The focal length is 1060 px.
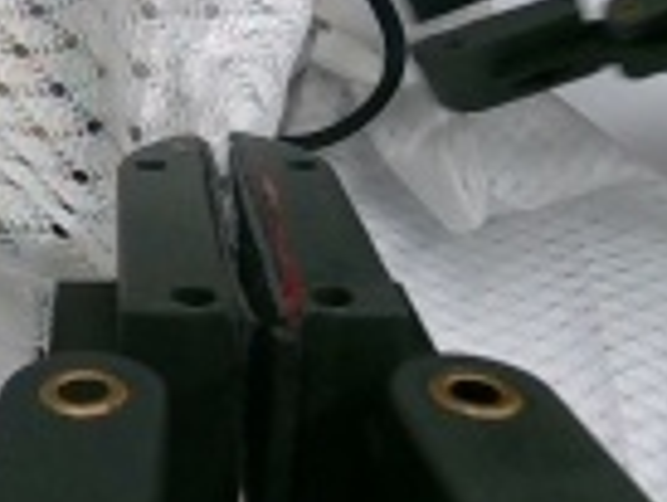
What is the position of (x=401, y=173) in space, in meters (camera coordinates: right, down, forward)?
(0.017, -0.022, 0.300)

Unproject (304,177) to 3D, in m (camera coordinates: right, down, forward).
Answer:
(-0.003, -0.007, 0.108)

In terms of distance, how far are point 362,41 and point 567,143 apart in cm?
6.8

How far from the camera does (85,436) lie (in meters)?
0.068

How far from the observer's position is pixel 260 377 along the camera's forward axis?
8.6 cm

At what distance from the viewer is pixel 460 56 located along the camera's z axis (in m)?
0.249

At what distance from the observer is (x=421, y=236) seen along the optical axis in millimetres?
298

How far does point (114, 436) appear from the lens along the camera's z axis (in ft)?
0.223

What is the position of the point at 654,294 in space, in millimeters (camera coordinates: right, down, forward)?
(84, 11, 312)

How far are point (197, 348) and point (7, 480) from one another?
21 mm

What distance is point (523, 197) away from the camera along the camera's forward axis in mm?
310

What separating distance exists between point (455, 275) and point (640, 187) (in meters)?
0.066

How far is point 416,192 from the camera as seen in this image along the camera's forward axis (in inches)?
11.86

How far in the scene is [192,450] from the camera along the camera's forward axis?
82 millimetres

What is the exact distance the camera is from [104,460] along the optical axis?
65 mm
